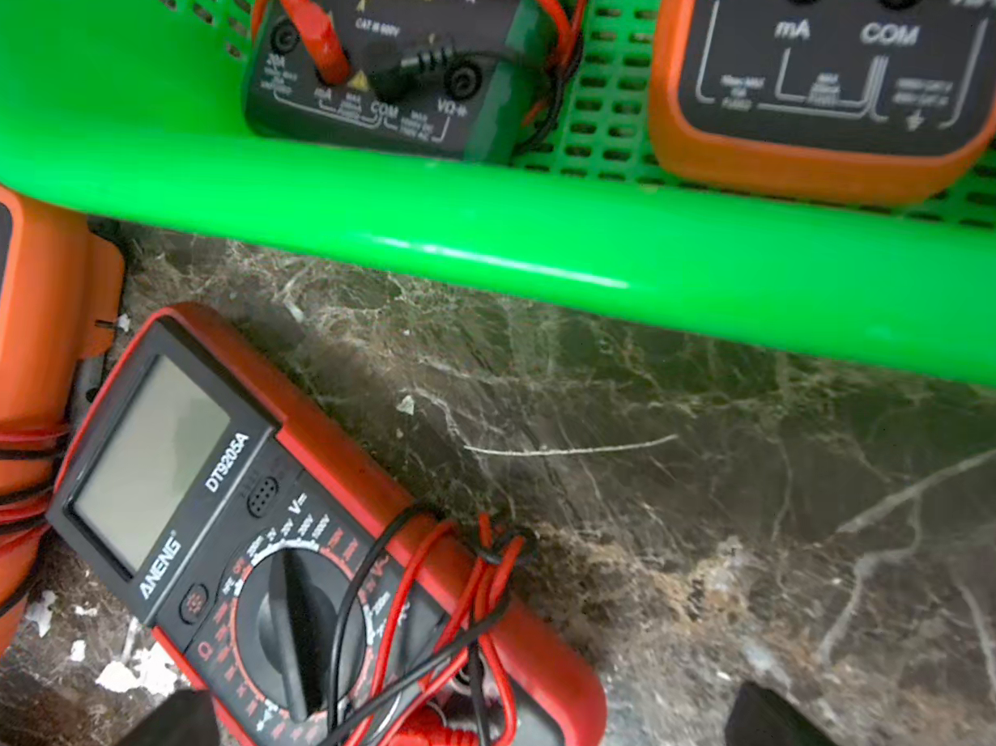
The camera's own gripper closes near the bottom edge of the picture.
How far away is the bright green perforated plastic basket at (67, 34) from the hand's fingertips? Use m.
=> around 0.164 metres
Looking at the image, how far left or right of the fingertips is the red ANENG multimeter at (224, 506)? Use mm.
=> 79 millimetres to the left
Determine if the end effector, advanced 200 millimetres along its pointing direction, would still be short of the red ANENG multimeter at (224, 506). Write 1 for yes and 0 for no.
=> 0
